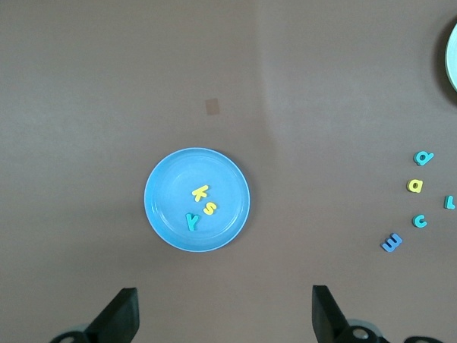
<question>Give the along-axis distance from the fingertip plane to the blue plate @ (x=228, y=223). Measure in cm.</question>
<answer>~40.5 cm</answer>
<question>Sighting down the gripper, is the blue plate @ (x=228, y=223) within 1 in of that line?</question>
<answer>no</answer>
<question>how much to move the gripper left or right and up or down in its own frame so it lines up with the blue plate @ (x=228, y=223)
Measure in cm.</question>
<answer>left 2.2 cm, down 5.6 cm</answer>
